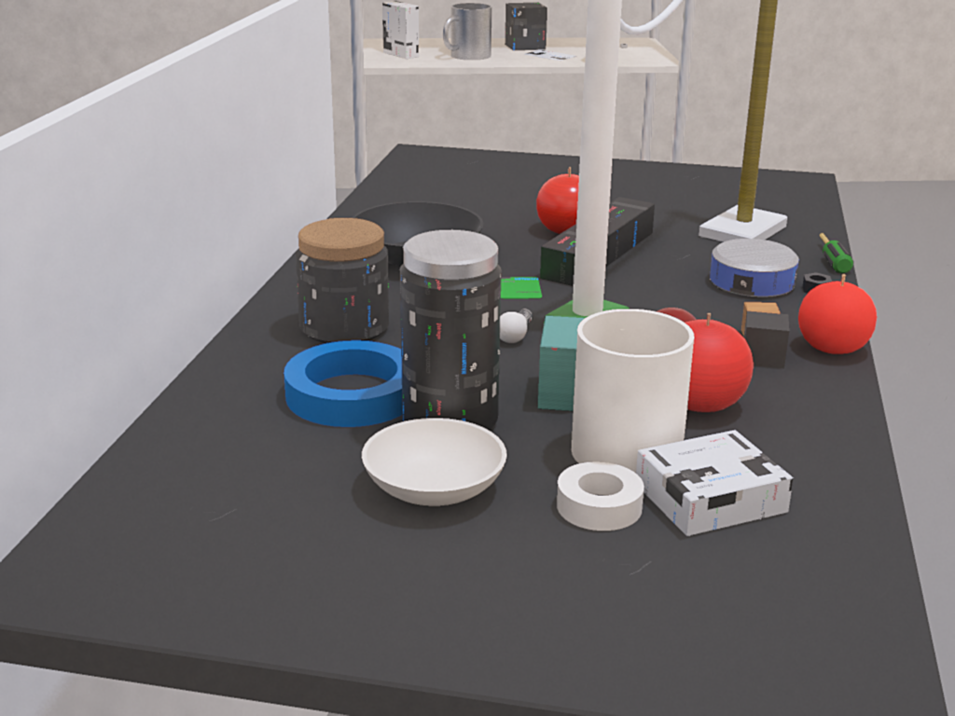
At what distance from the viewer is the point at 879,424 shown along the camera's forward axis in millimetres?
977

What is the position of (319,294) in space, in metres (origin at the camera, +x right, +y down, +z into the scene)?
(-0.139, -0.056, 1.074)

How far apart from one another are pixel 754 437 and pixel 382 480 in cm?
30.6

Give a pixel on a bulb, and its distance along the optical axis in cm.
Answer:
(514,325), 108.9 cm

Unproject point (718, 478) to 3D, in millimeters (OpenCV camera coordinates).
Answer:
(166, 83, 843)

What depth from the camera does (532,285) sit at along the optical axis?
122.8cm

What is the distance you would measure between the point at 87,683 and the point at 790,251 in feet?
2.625

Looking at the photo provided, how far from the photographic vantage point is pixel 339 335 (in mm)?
1087

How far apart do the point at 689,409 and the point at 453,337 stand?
8.38 inches

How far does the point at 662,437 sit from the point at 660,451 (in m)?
0.014

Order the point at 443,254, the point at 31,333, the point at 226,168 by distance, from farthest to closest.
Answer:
the point at 226,168
the point at 31,333
the point at 443,254

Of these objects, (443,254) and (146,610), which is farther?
(443,254)

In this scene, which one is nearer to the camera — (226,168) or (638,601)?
(638,601)

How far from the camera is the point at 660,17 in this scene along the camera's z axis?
1094 millimetres

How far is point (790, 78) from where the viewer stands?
173.81 inches

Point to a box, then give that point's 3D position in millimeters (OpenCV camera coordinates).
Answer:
(558, 363), at (64, 4, 973)

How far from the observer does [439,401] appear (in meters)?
0.921

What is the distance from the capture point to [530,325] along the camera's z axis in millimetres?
1141

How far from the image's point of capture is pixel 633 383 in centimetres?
86.0
